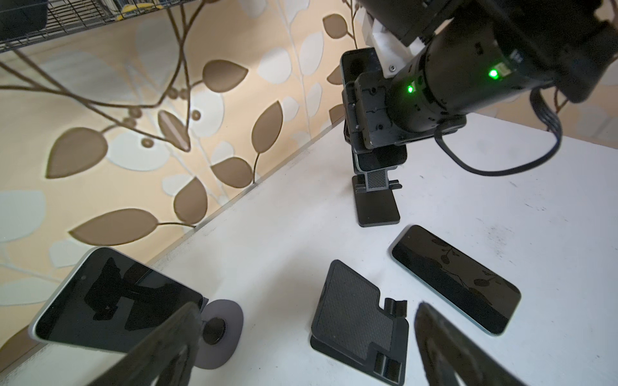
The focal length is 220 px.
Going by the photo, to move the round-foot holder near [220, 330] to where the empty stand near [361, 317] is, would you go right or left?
right
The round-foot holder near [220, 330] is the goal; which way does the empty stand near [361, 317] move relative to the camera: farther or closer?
farther
